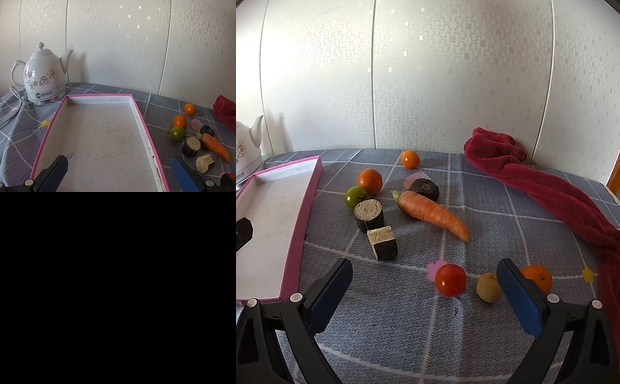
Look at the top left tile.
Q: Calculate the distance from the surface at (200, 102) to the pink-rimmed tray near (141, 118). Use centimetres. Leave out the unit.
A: 30
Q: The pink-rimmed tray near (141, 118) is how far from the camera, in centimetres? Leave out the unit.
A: 26
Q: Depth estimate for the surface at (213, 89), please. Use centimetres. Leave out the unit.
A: 36
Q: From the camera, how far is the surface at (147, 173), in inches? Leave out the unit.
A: 6
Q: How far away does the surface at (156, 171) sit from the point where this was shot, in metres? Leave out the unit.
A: 0.15
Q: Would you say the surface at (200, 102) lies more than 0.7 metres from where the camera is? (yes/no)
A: no
